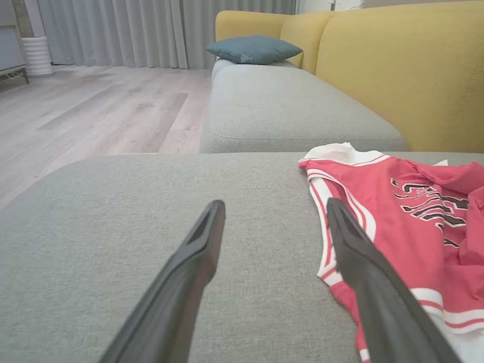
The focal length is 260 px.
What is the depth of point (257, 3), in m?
3.181
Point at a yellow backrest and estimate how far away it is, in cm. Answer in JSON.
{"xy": [437, 63], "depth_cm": 64.4}
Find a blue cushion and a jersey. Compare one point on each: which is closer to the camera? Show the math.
Blue cushion: at (254, 48), depth ~ 157.1 cm
Jersey: at (412, 205), depth ~ 29.6 cm
Depths: 29.6 < 157.1
Answer: jersey
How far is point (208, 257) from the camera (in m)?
0.082
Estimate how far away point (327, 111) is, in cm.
72.7
